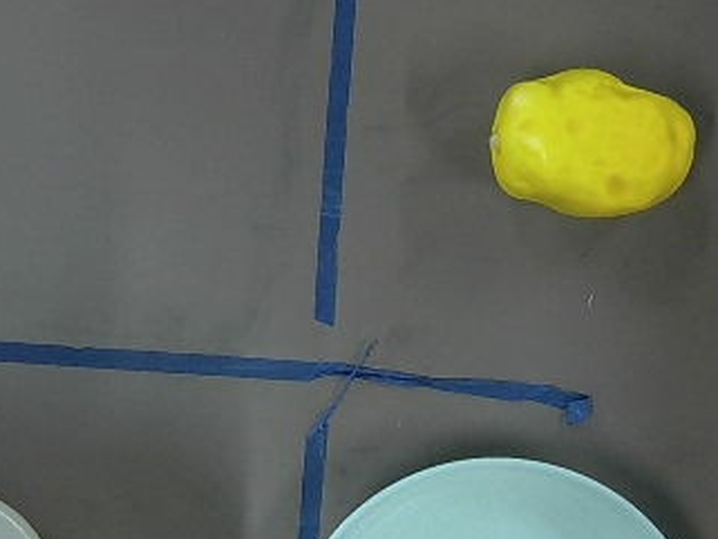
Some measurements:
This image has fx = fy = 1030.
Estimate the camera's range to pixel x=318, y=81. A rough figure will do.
Roughly 50 cm.
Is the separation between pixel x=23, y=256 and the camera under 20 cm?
No
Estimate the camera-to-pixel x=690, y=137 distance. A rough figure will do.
Looks like 46 cm.
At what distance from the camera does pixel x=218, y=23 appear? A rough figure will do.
Its depth is about 49 cm.
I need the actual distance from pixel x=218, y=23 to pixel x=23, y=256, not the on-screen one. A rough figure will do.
I get 15 cm.
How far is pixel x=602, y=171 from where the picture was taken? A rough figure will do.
Around 45 cm.
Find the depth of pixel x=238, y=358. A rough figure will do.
It's roughly 50 cm from the lens.
